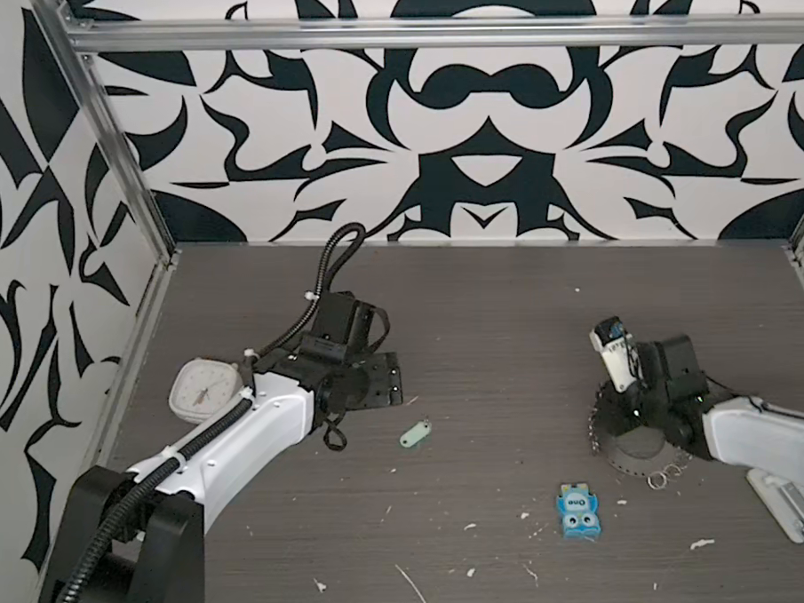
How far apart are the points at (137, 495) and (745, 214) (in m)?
1.113
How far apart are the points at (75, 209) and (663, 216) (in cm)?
97.3
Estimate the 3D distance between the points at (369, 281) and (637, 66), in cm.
56.5
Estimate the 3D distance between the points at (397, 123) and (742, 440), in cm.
71.3
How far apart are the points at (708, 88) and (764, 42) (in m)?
0.095
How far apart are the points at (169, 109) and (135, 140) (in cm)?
10.4
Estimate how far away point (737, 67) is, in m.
1.011
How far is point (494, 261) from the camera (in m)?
1.234
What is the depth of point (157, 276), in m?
1.249
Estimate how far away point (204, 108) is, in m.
1.056
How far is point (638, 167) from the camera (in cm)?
117.0
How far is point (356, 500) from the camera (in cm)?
93.0
